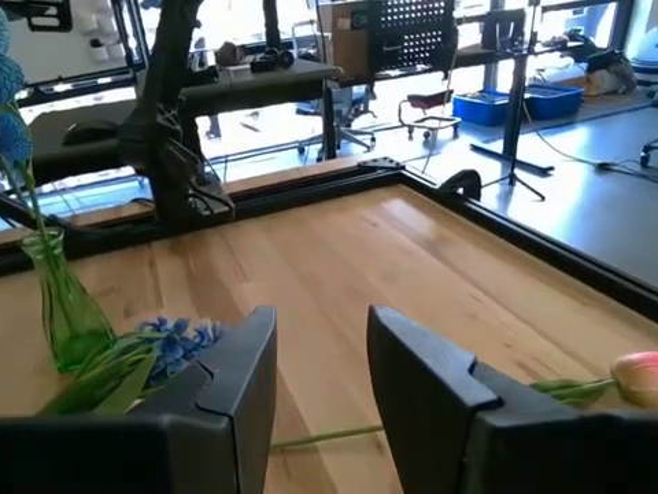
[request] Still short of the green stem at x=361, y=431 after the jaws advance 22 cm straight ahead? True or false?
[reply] false
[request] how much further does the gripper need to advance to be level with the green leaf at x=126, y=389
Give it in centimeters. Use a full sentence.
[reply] To be level with the green leaf at x=126, y=389, the gripper must still advance 15.8 cm.
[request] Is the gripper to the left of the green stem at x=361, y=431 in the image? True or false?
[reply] true
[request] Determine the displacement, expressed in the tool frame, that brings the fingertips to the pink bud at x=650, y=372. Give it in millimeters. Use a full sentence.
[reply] Using the gripper's own axes, the move from the fingertips to the pink bud at x=650, y=372 is 243 mm to the right, 133 mm down and 163 mm forward.
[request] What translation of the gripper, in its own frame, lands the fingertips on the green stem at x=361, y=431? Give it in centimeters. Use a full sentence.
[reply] In the gripper frame, the offset from the fingertips to the green stem at x=361, y=431 is 4.3 cm to the right, 17.9 cm down and 15.8 cm forward.
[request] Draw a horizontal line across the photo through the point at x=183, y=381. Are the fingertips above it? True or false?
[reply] True.
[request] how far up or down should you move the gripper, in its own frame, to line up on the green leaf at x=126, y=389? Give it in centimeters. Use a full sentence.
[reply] For the arm to point straight at the green leaf at x=126, y=389, its up/down shift in the gripper frame is 14.3 cm down.
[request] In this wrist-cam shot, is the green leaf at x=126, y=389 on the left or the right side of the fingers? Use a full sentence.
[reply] With the gripper as reference, the green leaf at x=126, y=389 sits to the left.
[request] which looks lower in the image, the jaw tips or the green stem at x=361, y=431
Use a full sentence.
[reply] In the image, the green stem at x=361, y=431 appears lower than the jaw tips.
